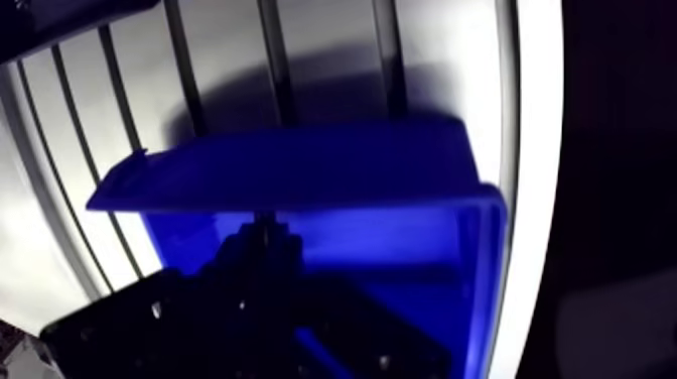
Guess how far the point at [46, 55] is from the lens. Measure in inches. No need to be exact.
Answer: 7 inches
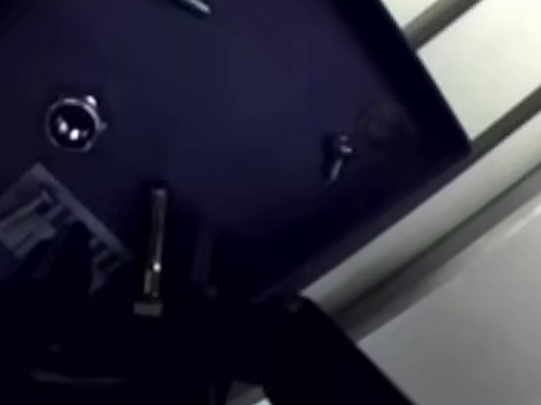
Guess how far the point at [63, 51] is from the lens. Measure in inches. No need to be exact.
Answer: 7 inches
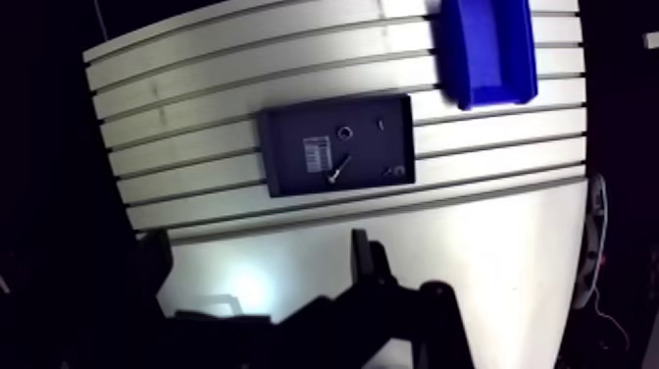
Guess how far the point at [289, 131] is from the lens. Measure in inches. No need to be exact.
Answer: 21 inches
